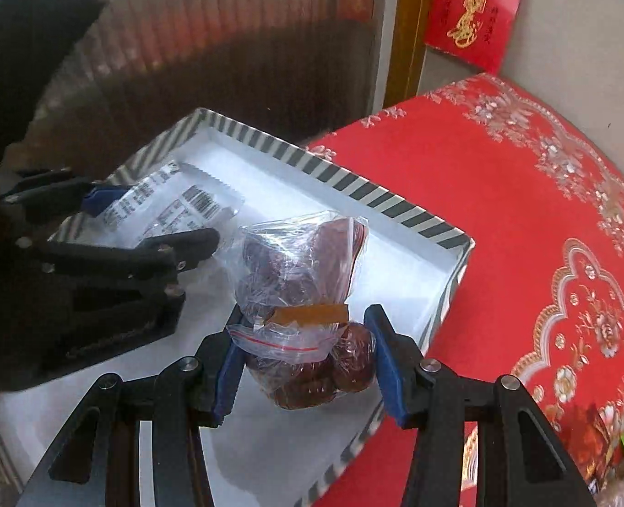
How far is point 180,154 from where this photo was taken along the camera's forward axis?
0.20 meters

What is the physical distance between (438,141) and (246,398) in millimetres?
259

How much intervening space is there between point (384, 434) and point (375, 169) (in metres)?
0.18

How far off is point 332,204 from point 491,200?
13.9cm

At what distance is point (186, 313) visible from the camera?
0.495 feet

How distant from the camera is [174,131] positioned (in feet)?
0.62

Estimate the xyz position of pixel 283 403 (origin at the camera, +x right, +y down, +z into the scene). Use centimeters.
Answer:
(-1.1, 5.8, 9.8)

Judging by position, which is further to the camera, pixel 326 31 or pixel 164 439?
pixel 326 31

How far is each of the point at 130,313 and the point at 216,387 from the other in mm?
34

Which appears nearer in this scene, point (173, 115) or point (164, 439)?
point (164, 439)

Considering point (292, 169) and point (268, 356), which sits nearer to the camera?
point (268, 356)

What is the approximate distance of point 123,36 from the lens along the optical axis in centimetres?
19.0

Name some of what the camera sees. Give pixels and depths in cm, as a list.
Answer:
- desk (517, 229): 18.3 cm

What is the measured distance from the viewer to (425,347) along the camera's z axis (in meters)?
0.11

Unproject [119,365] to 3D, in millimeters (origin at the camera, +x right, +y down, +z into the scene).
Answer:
(-117, 69, 132)

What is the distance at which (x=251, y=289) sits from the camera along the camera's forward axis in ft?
0.30

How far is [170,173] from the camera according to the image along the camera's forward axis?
147mm

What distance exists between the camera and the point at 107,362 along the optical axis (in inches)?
5.21
